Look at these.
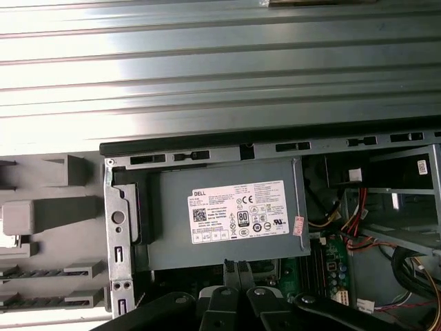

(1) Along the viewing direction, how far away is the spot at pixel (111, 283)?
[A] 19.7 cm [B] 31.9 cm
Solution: A
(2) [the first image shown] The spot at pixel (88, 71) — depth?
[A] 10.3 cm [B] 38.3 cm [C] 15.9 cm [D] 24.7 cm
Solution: B
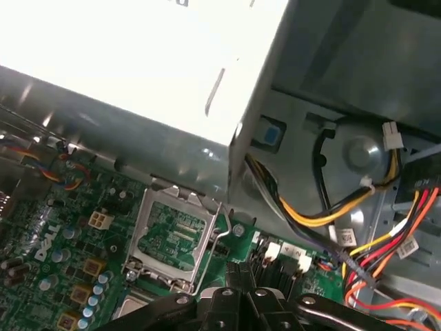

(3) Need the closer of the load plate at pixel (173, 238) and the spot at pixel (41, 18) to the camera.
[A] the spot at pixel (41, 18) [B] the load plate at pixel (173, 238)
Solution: A
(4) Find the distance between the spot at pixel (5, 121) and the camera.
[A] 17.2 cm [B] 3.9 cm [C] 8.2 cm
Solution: A
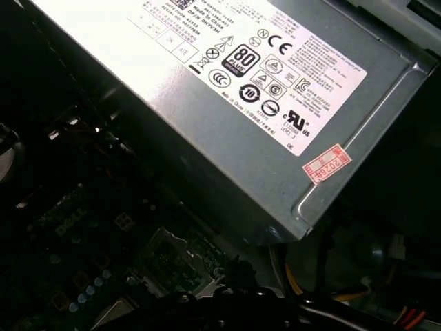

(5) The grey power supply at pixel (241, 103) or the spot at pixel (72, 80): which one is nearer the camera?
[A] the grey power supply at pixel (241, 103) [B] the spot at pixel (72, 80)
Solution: A
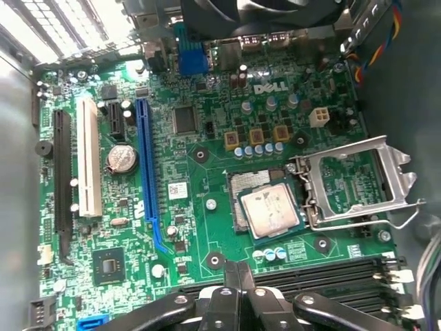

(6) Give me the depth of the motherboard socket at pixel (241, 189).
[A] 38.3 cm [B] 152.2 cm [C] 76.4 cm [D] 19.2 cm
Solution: D
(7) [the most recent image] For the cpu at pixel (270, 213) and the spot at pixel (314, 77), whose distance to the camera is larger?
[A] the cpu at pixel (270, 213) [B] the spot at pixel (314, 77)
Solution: B
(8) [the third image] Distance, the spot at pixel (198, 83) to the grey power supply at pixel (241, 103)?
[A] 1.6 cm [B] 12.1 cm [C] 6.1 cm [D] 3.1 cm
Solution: A
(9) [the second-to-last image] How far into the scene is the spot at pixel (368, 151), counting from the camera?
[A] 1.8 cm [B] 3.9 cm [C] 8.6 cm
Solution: C
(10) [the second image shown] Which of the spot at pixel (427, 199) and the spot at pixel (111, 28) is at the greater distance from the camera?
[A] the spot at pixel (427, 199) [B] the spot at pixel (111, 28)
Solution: A
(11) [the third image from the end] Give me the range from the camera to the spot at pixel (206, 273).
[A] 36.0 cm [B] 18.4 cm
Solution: B
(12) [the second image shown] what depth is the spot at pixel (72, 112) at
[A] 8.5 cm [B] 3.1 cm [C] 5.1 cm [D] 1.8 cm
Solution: A
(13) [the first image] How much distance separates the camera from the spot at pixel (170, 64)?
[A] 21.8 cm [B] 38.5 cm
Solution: B
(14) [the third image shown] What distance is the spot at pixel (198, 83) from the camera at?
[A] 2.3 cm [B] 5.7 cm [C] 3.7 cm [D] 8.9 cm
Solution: D
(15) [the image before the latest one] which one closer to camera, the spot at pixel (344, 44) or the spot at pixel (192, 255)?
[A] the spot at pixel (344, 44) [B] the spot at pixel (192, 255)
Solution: A
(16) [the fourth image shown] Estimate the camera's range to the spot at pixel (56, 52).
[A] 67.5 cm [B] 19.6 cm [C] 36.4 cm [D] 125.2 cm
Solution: B
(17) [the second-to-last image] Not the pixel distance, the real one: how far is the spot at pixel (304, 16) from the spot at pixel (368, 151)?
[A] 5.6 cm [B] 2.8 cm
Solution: A
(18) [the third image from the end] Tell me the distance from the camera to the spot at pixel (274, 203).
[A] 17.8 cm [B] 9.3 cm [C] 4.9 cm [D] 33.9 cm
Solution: A
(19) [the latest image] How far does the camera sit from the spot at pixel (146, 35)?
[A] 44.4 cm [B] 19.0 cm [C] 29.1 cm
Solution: B
